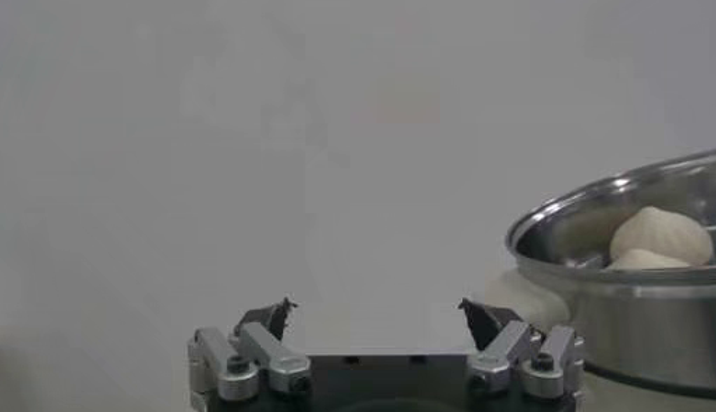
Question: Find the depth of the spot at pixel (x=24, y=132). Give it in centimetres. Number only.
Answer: 58.4

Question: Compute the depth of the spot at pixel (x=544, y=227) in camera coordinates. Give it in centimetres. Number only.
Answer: 42.2

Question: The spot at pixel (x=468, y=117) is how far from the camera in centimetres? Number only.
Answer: 65.1

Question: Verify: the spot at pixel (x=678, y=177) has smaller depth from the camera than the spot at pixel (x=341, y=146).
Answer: Yes

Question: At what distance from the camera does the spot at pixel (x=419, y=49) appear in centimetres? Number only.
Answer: 63.2

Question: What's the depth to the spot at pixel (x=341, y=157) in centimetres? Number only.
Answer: 63.8

